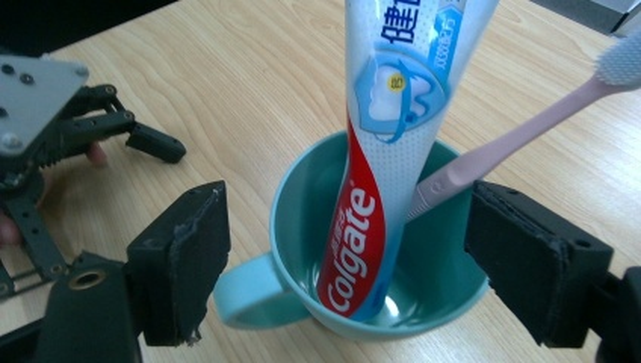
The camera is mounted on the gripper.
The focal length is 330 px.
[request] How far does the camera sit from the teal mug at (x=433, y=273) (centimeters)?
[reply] 18 centimeters
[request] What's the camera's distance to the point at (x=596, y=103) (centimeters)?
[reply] 28 centimeters
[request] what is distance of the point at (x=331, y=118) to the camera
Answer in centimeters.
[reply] 29 centimeters
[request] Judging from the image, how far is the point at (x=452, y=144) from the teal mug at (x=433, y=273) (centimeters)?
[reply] 13 centimeters
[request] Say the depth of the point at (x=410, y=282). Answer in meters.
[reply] 0.20 meters
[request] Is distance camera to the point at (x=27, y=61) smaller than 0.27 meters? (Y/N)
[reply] Y
